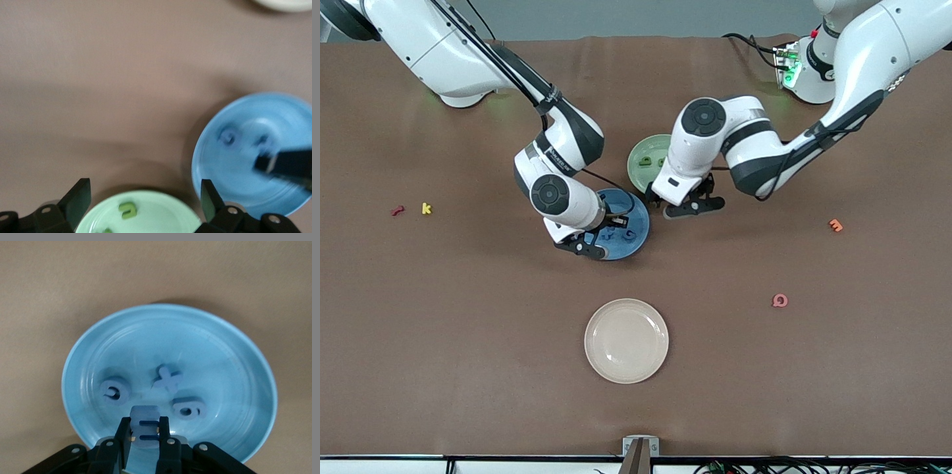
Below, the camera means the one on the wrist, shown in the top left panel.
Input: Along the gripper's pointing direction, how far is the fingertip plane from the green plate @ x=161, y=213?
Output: Estimated 12.1 centimeters.
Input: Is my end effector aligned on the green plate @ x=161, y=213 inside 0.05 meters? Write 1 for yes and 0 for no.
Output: 0
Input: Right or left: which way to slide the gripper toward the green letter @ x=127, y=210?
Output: My answer: left.
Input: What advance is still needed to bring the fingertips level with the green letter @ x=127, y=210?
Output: 11.6 centimeters or so.
